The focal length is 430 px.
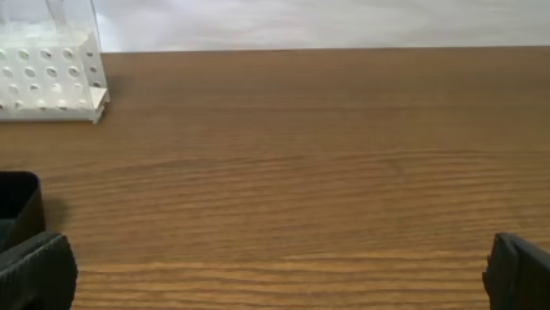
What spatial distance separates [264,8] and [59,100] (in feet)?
0.968

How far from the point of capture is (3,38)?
42.7 centimetres

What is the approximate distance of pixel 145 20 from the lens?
590 millimetres

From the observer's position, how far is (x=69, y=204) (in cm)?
36.5

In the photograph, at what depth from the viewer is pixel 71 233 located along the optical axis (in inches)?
13.35

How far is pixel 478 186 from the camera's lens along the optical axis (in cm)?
38.4

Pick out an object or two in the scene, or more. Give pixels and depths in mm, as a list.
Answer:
- rack (4, 77): 436 mm

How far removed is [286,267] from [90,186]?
0.193 m

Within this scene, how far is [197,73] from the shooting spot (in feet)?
1.849

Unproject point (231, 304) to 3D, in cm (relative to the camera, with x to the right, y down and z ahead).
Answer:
(-2.8, 9.8, 28.9)

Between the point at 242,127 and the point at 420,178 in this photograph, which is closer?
the point at 420,178

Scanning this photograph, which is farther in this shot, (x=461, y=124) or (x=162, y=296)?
(x=461, y=124)

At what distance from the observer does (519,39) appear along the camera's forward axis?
63.4 cm

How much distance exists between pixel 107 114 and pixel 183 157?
0.419 ft

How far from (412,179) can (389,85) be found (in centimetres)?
18.5

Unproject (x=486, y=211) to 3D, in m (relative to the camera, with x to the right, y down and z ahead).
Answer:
(0.177, 0.047, 0.358)

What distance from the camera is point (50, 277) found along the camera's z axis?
0.092 meters

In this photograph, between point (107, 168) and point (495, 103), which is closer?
point (107, 168)
